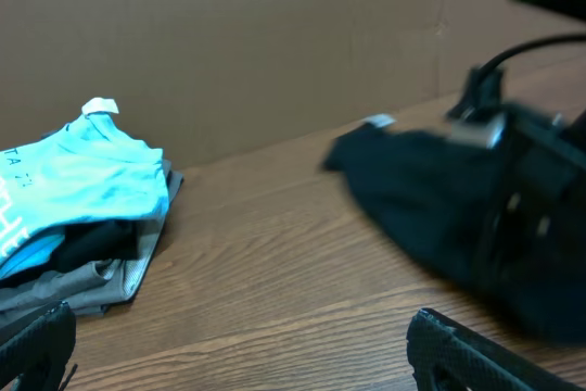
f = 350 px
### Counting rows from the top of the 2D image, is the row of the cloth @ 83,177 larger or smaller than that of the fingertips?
smaller

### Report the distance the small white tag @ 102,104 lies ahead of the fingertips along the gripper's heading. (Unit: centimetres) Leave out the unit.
39.2

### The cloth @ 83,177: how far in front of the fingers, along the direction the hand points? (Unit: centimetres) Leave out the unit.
28.6

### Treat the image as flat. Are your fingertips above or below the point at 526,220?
below

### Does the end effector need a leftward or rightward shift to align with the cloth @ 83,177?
left

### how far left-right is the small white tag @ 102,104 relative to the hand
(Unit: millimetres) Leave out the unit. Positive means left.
+185

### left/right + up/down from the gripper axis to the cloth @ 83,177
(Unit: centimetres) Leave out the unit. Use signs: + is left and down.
+17.8, +7.9

